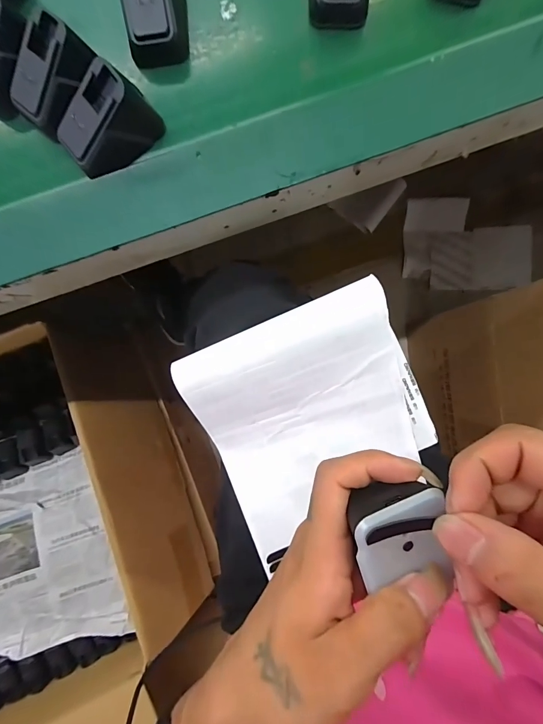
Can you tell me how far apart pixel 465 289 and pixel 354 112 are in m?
0.864

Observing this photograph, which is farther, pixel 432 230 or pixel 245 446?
pixel 432 230

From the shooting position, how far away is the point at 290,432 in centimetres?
29.8

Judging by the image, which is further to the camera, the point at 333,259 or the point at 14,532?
the point at 333,259

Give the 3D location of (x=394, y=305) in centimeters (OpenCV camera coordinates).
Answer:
(36.0, -16.4, 99.1)

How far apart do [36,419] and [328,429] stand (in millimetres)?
602

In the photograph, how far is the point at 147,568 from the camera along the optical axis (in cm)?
57.0

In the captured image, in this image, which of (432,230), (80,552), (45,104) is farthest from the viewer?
(432,230)

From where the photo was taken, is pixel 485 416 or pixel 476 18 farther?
pixel 485 416

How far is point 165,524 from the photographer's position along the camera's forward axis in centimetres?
62.8

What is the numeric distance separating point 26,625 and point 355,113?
862 mm

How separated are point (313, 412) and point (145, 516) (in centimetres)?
46.6

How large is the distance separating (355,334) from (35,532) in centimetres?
66.4

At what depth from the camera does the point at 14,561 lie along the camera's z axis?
58.9 centimetres

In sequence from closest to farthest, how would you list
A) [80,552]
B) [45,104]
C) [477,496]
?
[477,496], [45,104], [80,552]

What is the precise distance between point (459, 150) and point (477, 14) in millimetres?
87

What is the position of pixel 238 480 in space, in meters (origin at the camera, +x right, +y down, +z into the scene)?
(-0.030, 0.108, 0.309)

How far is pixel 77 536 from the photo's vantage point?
0.603 m

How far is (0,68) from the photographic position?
9.24 inches

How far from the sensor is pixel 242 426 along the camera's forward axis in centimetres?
29.1

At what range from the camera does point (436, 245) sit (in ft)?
3.131

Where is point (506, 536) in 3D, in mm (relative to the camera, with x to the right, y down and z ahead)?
(87, 64, 125)

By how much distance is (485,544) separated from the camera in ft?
0.413
